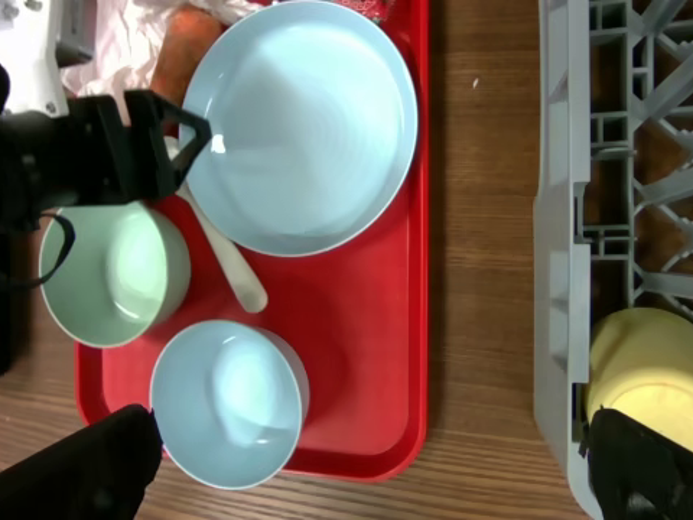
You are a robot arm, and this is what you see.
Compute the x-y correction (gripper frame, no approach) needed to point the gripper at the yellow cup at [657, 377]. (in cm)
right: 12.6 centimetres, down: 6.1 centimetres

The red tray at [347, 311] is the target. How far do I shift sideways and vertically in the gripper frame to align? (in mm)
left: 18 millimetres, down: 110 millimetres

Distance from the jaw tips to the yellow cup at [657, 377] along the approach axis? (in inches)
3.7 inches

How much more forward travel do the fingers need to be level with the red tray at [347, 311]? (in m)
0.232 metres

